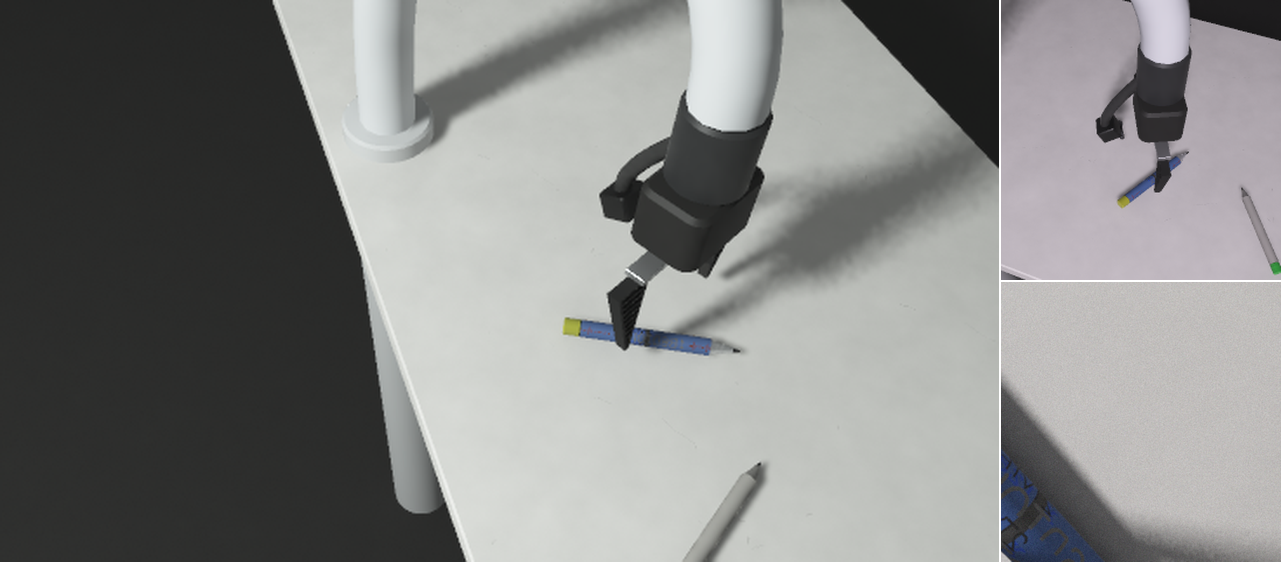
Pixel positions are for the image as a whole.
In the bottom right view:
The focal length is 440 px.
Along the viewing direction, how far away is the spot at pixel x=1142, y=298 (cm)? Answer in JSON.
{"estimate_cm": 8.4}
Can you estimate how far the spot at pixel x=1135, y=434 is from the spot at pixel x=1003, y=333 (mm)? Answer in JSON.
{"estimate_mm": 34}
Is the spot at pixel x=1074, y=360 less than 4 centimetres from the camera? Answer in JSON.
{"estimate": false}
